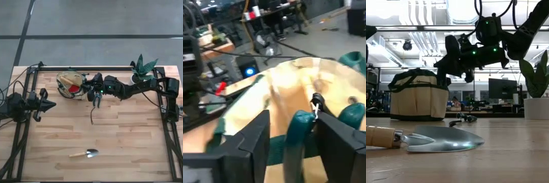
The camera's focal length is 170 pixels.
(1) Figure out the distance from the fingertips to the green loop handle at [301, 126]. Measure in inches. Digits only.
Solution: 0.6
